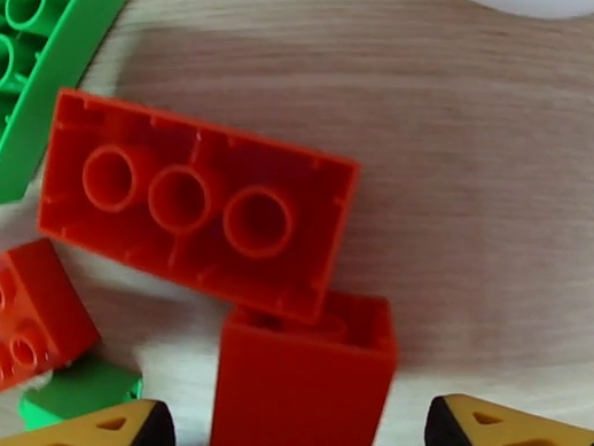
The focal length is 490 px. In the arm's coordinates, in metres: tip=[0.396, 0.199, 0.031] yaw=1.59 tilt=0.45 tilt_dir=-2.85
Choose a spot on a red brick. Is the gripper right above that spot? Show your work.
Red brick: pixel (299, 408)
Going straight down, the gripper lands at: (303, 425)
Offset right in the picture ~ 0.000 m
Offset up in the picture ~ 0.008 m
Picture right, in the arm's axes = (cos(yaw), sin(yaw)) = (cos(1.59), sin(1.59)) = (-0.019, 1.000)
Picture up, in the arm's axes = (-sin(yaw), cos(yaw)) = (-1.000, -0.019)
Move = offset right * picture right + offset up * picture up = 0.000 * (-0.019, 1.000) + 0.008 * (-1.000, -0.019) = (-0.008, 0.000) m
Goal = tip + move = (0.396, 0.199) + (-0.008, 0.000) = (0.388, 0.199) m
Distance to move = sqrt((-0.008)**2 + 0.000**2) = 0.008 m
Lined up (within 0.02 m)? 0.008 < 0.02, so yes
